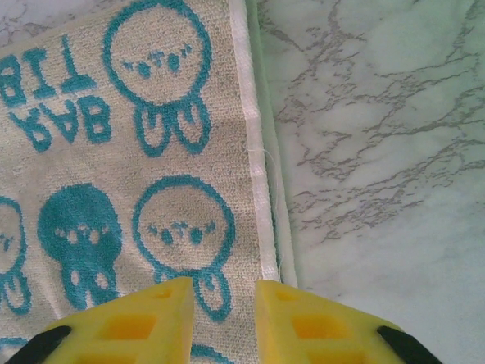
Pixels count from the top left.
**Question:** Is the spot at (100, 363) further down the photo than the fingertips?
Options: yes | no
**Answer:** yes

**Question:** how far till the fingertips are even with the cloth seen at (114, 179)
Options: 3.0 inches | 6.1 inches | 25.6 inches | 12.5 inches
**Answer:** 3.0 inches

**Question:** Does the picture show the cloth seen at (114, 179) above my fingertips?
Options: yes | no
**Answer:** yes

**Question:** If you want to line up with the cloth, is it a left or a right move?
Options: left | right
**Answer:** left

